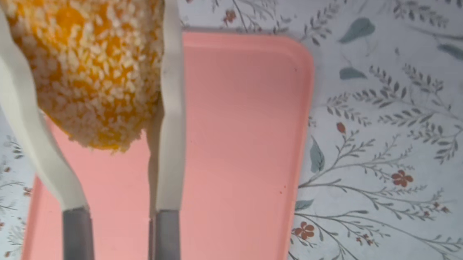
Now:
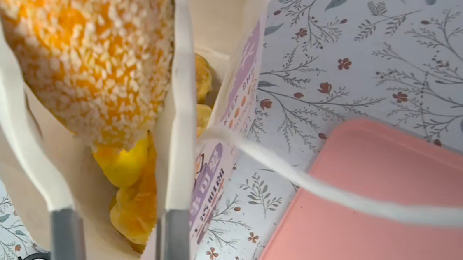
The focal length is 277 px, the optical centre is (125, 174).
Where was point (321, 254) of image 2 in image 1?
[81, 181]
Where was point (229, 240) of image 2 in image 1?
[8, 204]
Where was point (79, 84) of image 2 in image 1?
moved
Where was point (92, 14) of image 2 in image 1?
moved
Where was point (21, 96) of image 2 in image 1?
moved
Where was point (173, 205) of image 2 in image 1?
moved
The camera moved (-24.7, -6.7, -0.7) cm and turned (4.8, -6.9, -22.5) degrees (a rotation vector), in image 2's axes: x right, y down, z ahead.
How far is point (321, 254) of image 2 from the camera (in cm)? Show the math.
Match in image 1: (81, 181)
Lens distortion: small
Without the rotation = (81, 181) rotated by (-4.8, 6.9, 22.5) degrees = (110, 193)
Parallax in x = 110 - 321 = -211 px
Pixels from centre = 110 - 125 = -15 px
Depth = (focal length * move right - pixels from centre * move ahead) / parallax = (277 * (-24.7) - (-15) * (-0.7)) / (-211) = (-6841.9 - 10.5) / (-211) = -6852.4 / (-211) = 32.5 cm
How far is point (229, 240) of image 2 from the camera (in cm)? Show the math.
Match in image 1: (8, 204)
Lens distortion: small, but non-square pixels can throw off triangulation
Estimated depth ~ 36.2 cm
